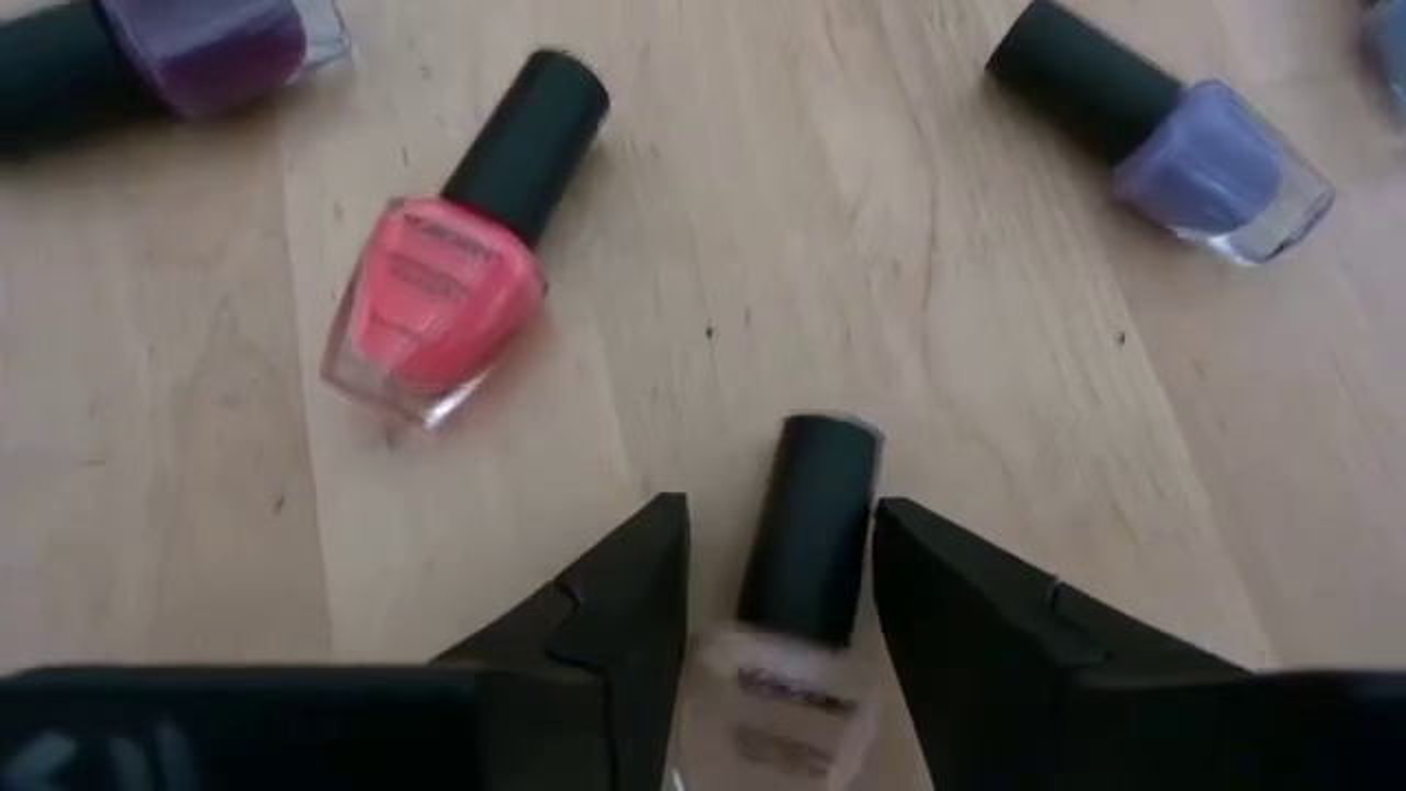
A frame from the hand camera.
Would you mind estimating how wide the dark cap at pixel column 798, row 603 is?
Around 1.5 centimetres across.

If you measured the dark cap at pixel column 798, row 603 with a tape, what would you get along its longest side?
I'd put the dark cap at pixel column 798, row 603 at 3.0 centimetres.

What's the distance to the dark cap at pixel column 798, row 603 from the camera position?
Somewhere near 9.3 centimetres.

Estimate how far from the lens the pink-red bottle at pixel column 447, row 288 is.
That's 9.8 centimetres.

